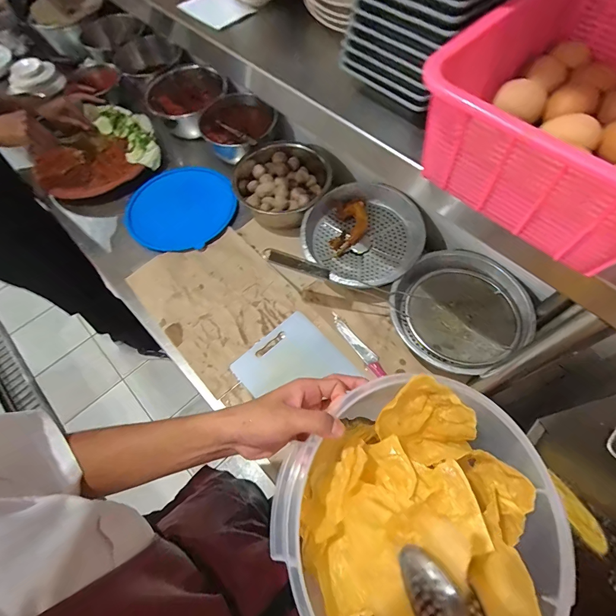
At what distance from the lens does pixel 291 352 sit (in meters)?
0.728

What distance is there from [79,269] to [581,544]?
5.636 ft

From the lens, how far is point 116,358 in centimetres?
168.0

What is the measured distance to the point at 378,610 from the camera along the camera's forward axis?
270mm

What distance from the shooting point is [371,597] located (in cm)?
27.8

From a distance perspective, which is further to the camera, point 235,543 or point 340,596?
point 235,543

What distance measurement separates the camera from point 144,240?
3.551ft

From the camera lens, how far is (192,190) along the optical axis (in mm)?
1036

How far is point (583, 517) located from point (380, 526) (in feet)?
2.165

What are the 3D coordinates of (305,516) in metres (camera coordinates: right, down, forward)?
(-0.003, 0.250, 0.414)

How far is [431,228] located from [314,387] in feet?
1.669

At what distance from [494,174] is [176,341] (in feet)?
2.154

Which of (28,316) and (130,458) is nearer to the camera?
(130,458)

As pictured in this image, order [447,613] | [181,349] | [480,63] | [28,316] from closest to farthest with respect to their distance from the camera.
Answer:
[447,613] < [480,63] < [181,349] < [28,316]

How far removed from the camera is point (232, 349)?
733mm

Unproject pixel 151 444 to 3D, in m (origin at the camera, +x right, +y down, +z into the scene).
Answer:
(-0.167, 0.145, 0.367)

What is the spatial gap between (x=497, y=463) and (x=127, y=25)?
58.73 inches

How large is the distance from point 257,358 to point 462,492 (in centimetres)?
46.9

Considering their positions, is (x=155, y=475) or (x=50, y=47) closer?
(x=155, y=475)

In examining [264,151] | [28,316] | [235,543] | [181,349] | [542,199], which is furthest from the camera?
[28,316]

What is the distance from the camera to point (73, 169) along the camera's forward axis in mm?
1006

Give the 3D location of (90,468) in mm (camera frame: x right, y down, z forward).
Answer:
(-226, 167, 359)

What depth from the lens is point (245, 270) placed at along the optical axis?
2.707 ft
